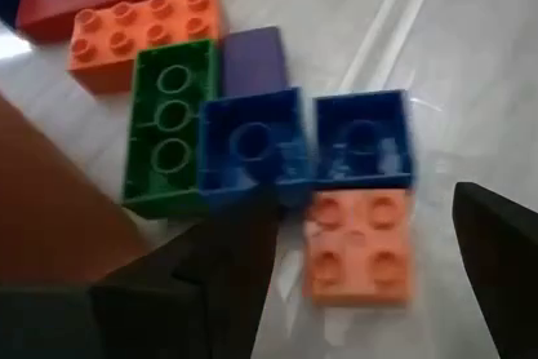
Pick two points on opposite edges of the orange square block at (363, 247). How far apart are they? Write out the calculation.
Physical span ≈ 3.0 cm
Opposite edges: (306, 247), (409, 247)
Apparent span = 409 - 306 = 103 px
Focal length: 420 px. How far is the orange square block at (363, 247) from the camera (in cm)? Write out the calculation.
Depth = focal length · physical span / apparent span = 420 · 3.0 / 103 = 12.2 cm
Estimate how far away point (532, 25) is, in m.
0.179
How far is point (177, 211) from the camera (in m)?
0.143
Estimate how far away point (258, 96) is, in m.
0.132
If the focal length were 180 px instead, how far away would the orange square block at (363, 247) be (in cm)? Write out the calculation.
Depth = focal length · physical span / apparent span = 180 · 3.0 / 103 = 5.2 cm
